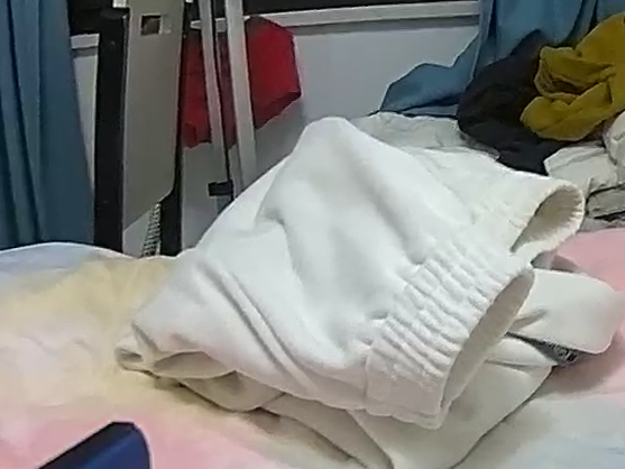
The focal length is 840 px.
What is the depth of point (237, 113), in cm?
152.2
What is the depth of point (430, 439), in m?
0.48
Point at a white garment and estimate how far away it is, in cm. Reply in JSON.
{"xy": [369, 297], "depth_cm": 43.8}
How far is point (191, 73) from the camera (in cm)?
155.8
